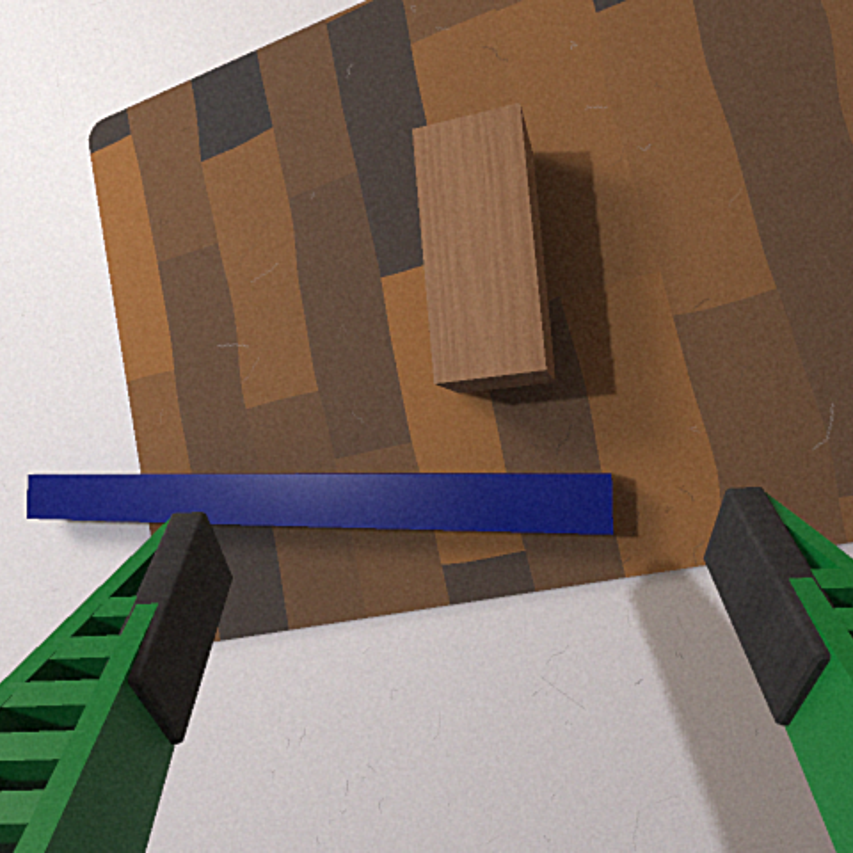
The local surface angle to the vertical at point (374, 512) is 90°.
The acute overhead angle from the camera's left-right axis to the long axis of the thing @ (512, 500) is 1°.
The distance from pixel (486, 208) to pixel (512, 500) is 10 centimeters.
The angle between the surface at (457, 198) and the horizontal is 0°.
